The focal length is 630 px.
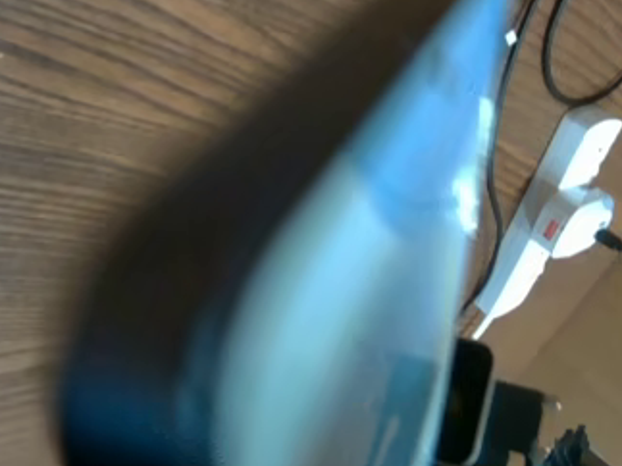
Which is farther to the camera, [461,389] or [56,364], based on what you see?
[56,364]

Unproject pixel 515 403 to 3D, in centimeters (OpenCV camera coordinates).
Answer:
(6.8, 5.7, 20.1)

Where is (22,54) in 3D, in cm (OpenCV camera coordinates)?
(-9.3, -5.7, 20.9)

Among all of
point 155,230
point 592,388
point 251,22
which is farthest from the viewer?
point 592,388

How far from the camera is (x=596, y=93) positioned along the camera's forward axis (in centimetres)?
47.2

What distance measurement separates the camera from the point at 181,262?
309mm

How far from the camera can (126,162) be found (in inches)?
10.15

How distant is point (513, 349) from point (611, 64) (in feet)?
1.39

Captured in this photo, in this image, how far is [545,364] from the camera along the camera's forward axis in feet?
2.84

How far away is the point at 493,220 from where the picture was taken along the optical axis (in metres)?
0.49

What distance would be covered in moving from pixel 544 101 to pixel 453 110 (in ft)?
0.35

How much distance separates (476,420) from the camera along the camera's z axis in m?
0.20

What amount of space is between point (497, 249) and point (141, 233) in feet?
1.09

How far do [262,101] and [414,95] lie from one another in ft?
0.31

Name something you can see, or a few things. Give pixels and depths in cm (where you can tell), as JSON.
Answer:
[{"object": "strip", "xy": [572, 145], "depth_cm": 46.2}, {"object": "phone", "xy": [336, 297]}]

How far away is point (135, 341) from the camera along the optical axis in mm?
322

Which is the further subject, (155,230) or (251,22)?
(155,230)

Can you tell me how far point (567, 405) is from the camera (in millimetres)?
842
